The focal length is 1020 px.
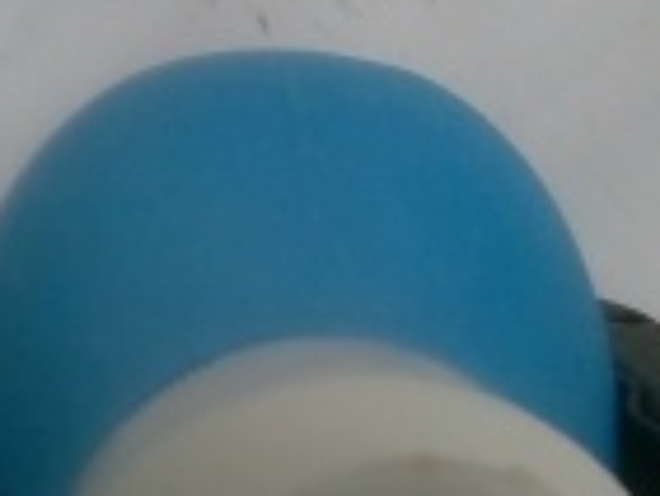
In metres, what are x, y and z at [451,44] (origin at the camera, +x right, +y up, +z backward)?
(0.043, 0.076, -0.397)

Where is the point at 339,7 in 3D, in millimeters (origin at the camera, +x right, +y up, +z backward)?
(2, 90, -390)

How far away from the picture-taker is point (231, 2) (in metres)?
0.38

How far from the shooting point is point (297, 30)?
1.272 feet

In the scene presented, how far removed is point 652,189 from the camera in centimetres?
41.2

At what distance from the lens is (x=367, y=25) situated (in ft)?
1.28

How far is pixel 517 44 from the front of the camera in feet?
1.31

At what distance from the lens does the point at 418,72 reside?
0.40 meters

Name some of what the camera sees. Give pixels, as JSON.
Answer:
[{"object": "bottle", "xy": [283, 428]}]

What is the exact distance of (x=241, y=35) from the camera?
1.263 feet

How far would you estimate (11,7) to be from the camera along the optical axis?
372mm
